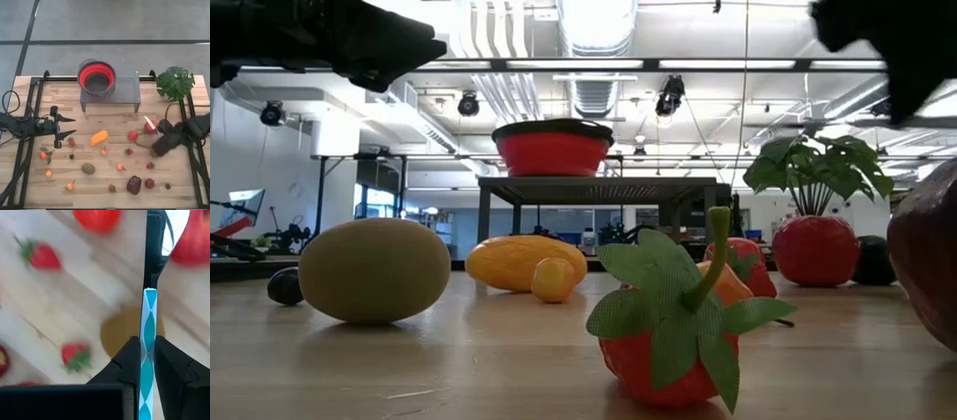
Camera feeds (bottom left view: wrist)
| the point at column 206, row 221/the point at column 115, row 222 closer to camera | point at column 206, row 221 |
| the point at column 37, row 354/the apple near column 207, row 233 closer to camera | apple near column 207, row 233 |
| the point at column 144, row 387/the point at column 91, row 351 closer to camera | point at column 144, row 387 |
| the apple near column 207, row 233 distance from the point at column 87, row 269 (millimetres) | 145 |
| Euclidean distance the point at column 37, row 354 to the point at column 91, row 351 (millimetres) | 77 |
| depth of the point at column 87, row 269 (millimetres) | 245 |
